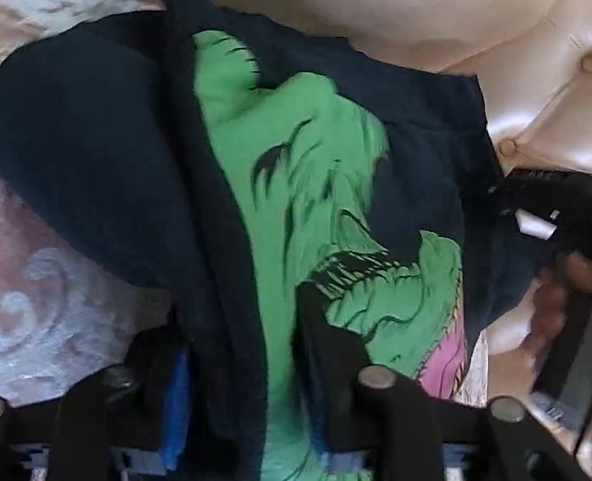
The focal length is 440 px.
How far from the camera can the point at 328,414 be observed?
76 mm

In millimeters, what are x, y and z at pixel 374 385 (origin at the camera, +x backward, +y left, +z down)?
(-80, -15, 28)

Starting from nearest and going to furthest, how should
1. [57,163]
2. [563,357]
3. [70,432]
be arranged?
1. [70,432]
2. [57,163]
3. [563,357]

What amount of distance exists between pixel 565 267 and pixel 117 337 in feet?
0.89

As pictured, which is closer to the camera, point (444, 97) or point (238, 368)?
point (238, 368)

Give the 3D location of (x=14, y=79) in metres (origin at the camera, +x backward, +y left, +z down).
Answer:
(-0.077, 0.062, -0.035)

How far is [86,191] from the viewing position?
0.09m

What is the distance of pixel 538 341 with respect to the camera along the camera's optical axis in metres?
0.24

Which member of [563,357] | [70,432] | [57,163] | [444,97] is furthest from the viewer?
[444,97]

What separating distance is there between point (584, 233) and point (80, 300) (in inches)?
11.84

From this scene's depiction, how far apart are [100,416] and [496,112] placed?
470 mm

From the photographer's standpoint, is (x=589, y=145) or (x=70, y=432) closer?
(x=70, y=432)

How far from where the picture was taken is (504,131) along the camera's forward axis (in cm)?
44.4

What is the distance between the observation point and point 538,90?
1.303 feet

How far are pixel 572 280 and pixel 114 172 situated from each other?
0.28 metres

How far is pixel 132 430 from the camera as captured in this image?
6.8 centimetres

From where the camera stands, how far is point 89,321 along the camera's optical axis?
0.11 metres

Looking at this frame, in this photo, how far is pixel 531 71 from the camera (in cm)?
38.3

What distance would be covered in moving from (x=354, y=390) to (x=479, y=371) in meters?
0.46

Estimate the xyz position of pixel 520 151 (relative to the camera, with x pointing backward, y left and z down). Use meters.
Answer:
(-0.446, -0.260, -0.094)

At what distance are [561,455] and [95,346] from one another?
0.12 metres

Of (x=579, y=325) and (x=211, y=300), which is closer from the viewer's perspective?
(x=211, y=300)

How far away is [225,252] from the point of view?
90 mm
